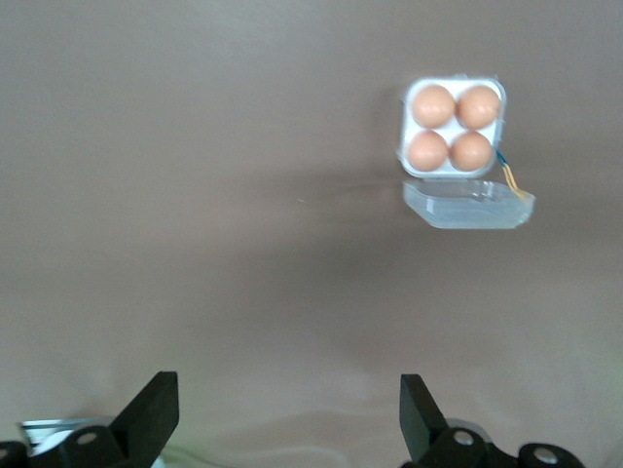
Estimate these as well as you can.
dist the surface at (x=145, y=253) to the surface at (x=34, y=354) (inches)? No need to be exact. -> 9 inches
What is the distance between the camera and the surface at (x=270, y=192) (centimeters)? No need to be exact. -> The camera is 44 centimeters from the surface at (x=270, y=192).
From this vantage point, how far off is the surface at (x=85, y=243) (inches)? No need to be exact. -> Roughly 18 inches from the viewpoint.
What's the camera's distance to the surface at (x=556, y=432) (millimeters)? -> It's roughly 605 millimeters from the lens.
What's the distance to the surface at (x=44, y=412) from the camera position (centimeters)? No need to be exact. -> Roughly 57 centimeters.
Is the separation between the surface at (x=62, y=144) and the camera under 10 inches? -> Nope
